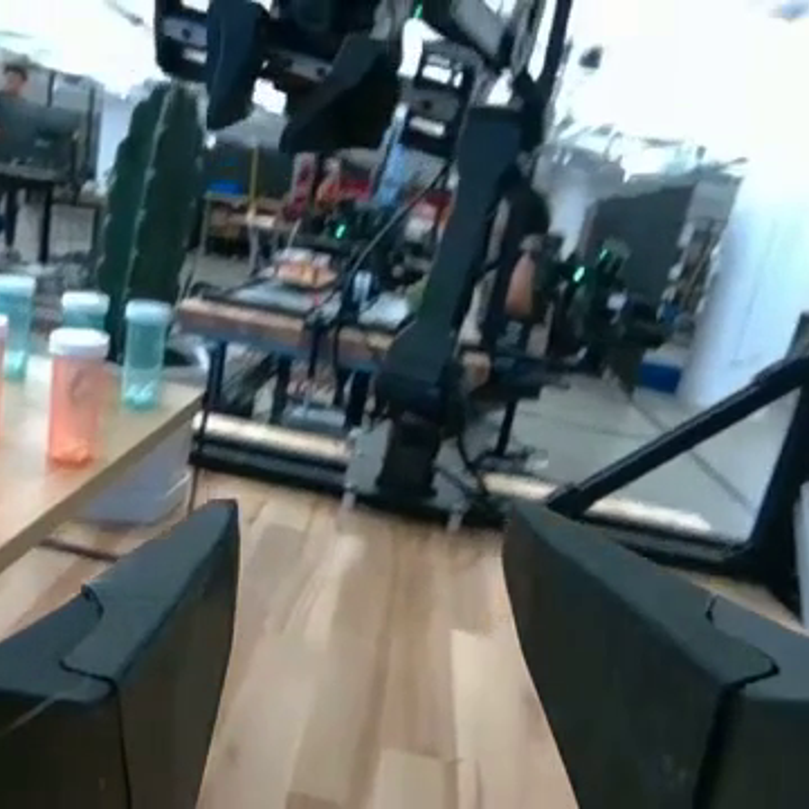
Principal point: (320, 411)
- Taking the camera as the origin, where is the pink bottle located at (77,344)? Express it as x, y, z in m along x right, y down, z forward.
= (-0.110, -0.030, 0.332)
